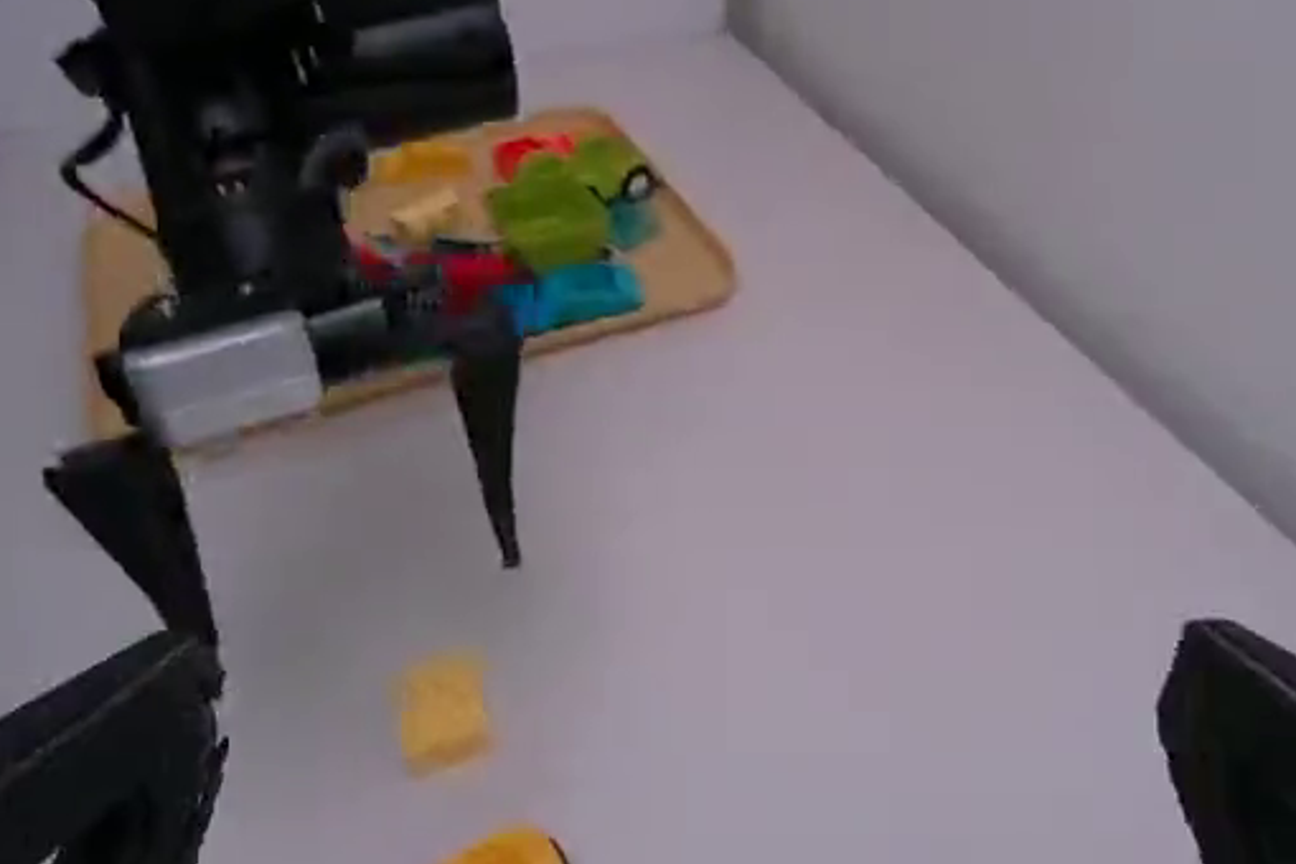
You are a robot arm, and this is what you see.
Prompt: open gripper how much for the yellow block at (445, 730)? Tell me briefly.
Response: About 3.3 centimetres.

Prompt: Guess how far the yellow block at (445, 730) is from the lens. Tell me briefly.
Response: About 38.8 centimetres from the camera.

